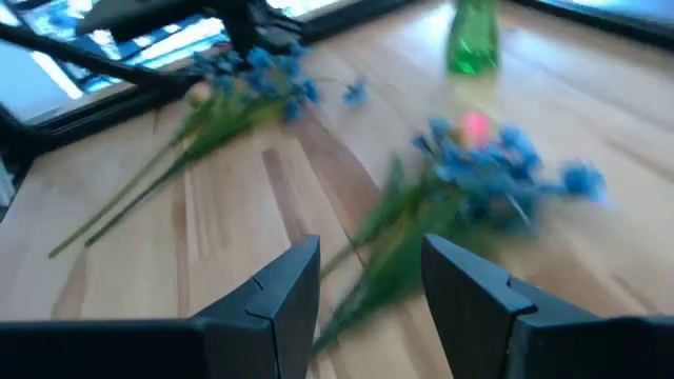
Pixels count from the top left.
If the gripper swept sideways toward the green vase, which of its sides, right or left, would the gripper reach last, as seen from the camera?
right
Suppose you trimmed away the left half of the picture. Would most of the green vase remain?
yes
